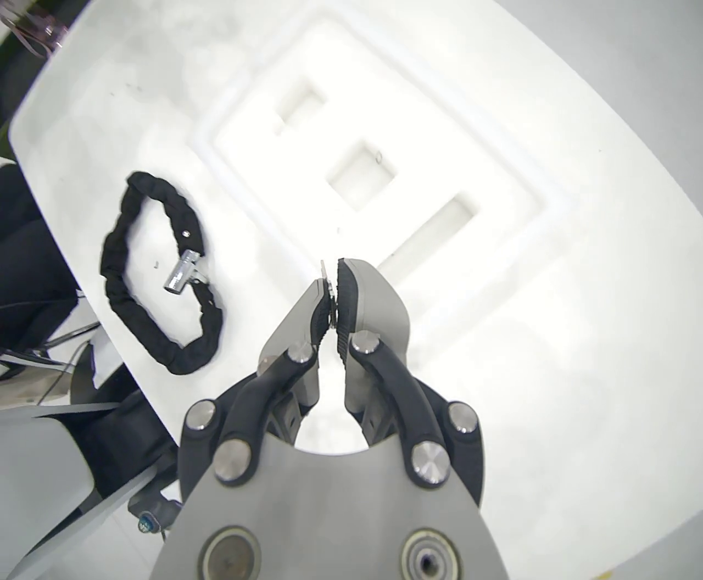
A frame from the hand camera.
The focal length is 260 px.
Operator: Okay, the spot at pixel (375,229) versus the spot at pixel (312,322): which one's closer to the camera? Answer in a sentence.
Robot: The closer one is the spot at pixel (312,322).
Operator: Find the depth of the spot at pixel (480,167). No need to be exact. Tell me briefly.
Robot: Roughly 21 cm.
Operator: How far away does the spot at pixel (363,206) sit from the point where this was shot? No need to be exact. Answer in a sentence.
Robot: Its depth is about 24 cm.
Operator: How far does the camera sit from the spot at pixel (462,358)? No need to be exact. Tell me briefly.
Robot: 25 cm, roughly.
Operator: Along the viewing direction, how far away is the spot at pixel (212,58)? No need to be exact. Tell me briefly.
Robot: Maybe 30 cm.
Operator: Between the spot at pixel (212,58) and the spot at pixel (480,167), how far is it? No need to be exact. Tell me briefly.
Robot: Around 33 cm, point to point.
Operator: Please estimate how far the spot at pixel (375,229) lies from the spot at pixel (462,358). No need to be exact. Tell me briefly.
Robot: Estimated: 15 cm.
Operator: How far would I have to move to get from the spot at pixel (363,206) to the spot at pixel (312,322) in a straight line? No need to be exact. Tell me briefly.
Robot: Roughly 16 cm.
